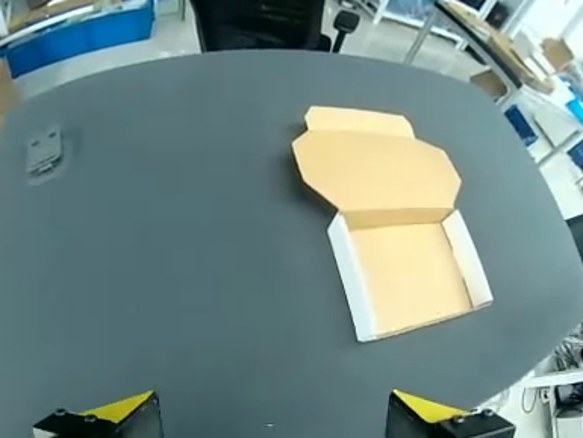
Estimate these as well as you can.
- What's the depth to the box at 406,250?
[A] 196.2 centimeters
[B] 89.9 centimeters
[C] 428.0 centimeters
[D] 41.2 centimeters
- [D] 41.2 centimeters
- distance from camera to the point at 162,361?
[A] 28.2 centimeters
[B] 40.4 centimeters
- [A] 28.2 centimeters
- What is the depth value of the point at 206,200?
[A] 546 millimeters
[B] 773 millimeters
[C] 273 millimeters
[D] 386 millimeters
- [D] 386 millimeters
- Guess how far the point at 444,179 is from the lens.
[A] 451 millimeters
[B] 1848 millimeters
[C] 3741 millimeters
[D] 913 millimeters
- [A] 451 millimeters
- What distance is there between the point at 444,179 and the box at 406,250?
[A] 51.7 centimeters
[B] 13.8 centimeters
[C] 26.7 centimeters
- [B] 13.8 centimeters
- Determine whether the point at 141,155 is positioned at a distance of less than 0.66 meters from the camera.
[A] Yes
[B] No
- [A] Yes
